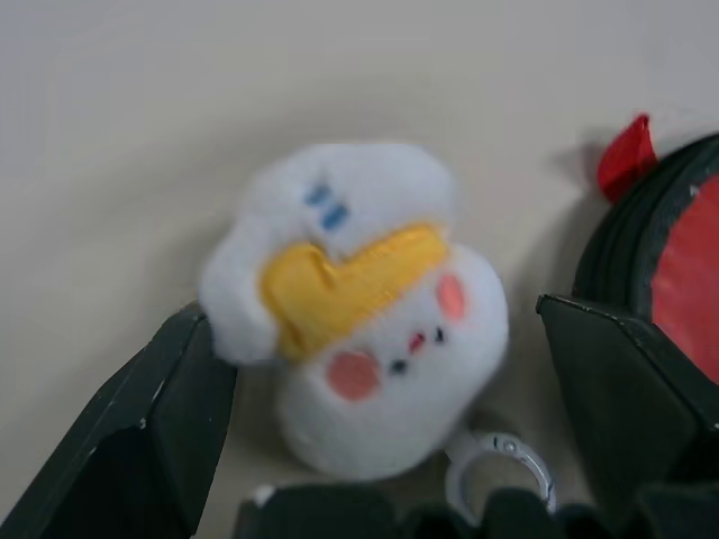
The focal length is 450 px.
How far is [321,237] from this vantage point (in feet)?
0.27

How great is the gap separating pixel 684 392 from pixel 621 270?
0.05 metres

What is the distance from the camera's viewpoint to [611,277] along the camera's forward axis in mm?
108

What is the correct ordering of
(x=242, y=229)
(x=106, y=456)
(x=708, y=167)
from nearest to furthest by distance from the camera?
(x=106, y=456)
(x=242, y=229)
(x=708, y=167)

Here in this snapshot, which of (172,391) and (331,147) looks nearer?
(172,391)

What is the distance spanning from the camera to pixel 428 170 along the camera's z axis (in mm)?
94

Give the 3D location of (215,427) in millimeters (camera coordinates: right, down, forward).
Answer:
(-26, 28, 79)

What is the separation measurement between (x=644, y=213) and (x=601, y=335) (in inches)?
2.03

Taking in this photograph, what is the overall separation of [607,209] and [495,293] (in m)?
0.06

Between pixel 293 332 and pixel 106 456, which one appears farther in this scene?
pixel 293 332

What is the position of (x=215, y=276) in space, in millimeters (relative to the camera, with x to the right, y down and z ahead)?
(-26, 1, 80)

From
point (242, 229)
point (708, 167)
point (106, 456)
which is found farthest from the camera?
point (708, 167)

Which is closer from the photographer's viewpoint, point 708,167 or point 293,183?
point 293,183

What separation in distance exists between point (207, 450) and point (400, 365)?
0.122 ft

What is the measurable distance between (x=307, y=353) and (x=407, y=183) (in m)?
0.04

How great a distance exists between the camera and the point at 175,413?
0.07 meters

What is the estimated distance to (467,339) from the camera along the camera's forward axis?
0.09m

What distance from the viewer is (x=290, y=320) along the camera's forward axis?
0.08m

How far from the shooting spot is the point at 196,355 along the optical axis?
73 mm

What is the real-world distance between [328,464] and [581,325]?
0.187 feet

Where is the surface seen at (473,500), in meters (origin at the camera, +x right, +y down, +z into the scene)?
(0.024, 0.048, 0.092)

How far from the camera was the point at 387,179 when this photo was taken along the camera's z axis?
3.48 inches

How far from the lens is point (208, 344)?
79 millimetres
